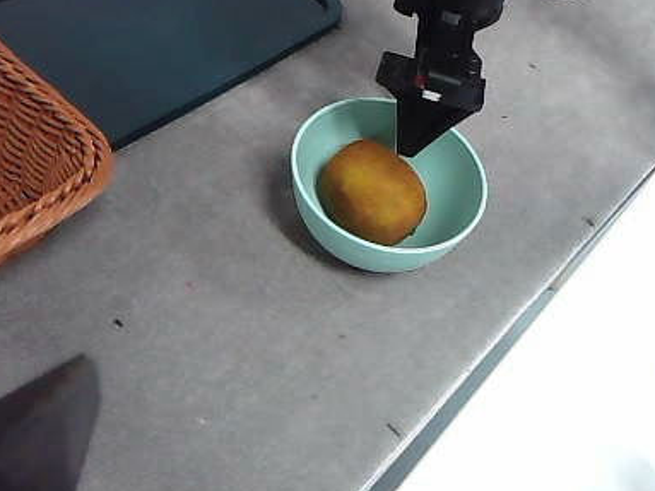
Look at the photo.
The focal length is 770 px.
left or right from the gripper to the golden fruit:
left
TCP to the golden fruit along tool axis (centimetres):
32
